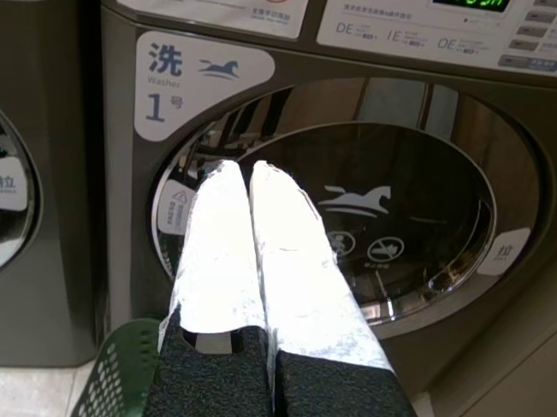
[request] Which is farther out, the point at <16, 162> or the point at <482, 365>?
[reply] The point at <482, 365>.
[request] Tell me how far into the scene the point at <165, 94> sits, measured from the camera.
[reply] Its depth is about 0.622 m.
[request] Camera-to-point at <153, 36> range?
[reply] That's 0.570 m.
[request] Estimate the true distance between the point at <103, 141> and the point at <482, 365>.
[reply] Around 0.829 m.
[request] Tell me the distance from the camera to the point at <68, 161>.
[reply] 0.740 m, roughly.
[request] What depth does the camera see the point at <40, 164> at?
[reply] Estimated at 0.723 m.
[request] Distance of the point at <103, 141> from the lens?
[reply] Roughly 0.710 m.
